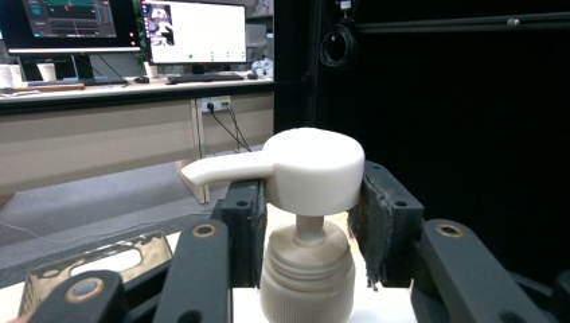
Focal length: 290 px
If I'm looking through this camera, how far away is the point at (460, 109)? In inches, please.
39.9 inches

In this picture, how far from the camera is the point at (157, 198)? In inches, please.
80.0 inches

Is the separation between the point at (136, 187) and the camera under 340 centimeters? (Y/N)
Y

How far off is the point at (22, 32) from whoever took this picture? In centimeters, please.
148.0 centimeters

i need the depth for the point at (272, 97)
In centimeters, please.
192.8 centimeters

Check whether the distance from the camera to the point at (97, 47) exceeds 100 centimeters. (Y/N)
Y

